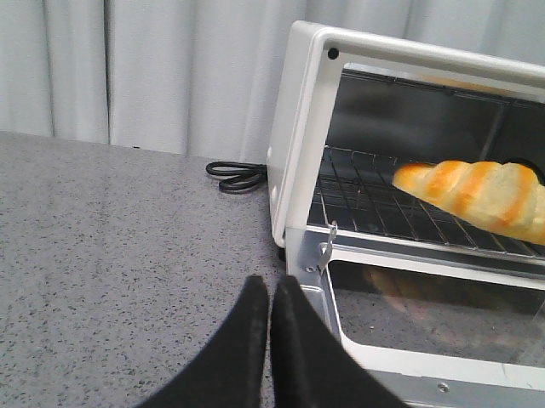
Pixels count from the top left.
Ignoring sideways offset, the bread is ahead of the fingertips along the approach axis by 20.2 cm.
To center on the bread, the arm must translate right.
